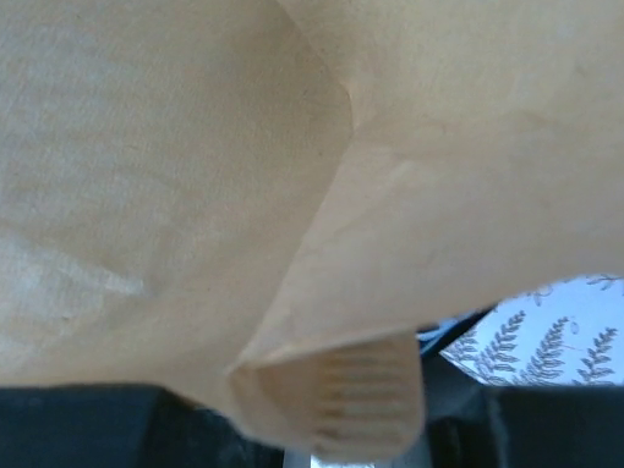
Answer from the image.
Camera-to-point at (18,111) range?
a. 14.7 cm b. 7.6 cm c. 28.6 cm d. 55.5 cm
c
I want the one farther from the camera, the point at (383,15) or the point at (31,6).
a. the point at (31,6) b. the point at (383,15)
a
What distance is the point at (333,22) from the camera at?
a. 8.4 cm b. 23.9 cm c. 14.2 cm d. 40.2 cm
b
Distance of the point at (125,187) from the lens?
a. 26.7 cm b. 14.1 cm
a
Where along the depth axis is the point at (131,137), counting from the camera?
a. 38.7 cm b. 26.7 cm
b
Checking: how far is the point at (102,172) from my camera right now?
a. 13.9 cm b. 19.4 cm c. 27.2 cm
c
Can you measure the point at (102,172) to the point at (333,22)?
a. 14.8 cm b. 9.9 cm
a
